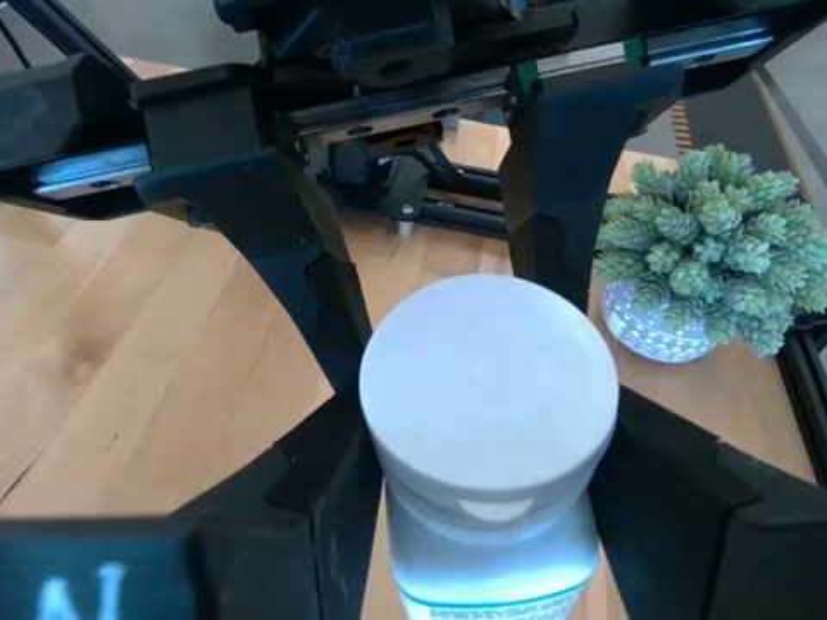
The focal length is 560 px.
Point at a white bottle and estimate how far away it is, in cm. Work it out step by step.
Position in the image: (486, 379)
Edge pixels: (376, 446), (605, 446)
Size in pixels = 605 - 376 = 229 px
True size ~ 3.2 cm
Distance = focal length * true size / size in pixels = 560 * 3.2 / 229 = 7.8 cm
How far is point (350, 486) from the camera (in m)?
0.075
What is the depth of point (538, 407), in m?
0.080
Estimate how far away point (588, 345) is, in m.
0.087
